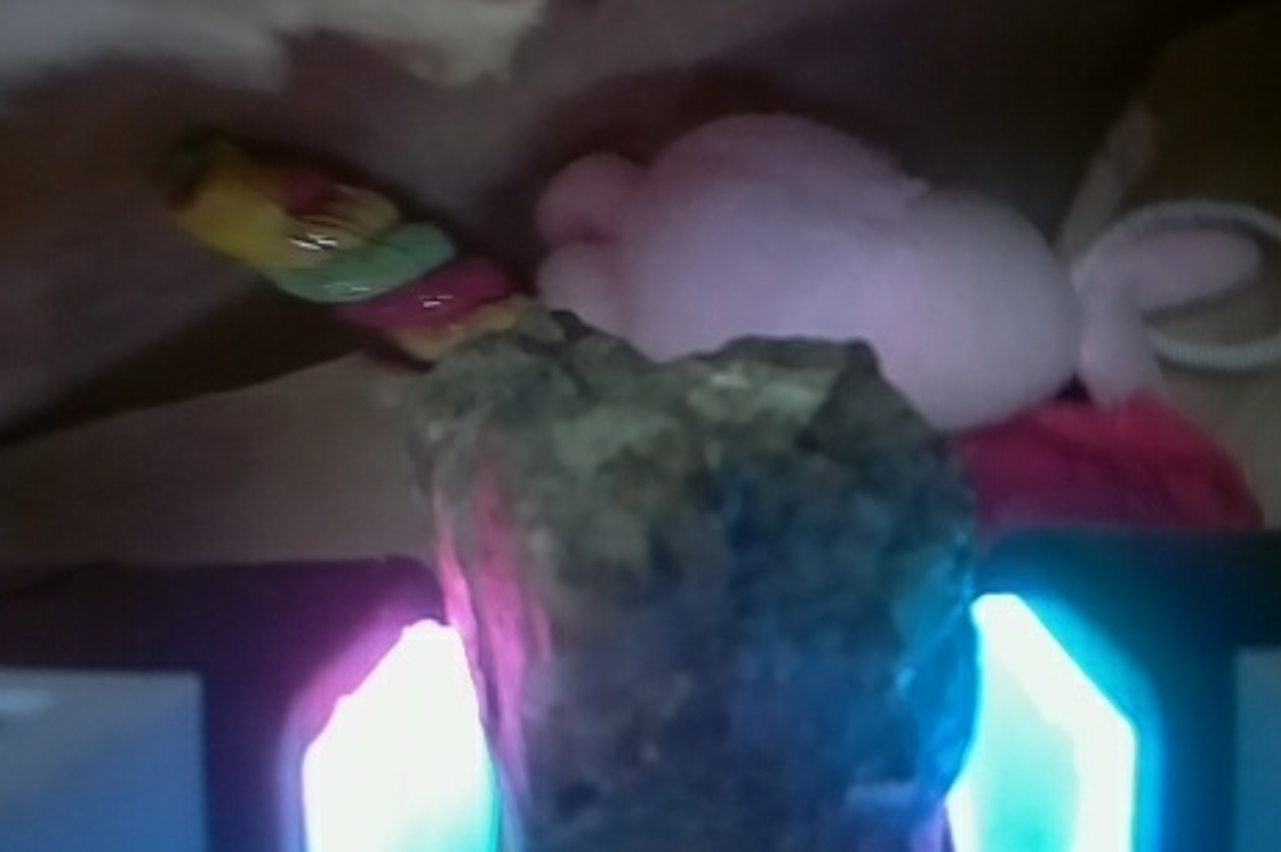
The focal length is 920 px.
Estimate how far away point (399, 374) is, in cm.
15.3
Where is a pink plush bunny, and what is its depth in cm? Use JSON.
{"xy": [770, 228], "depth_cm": 12.7}
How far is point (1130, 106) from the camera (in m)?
0.14
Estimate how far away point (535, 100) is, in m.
0.14
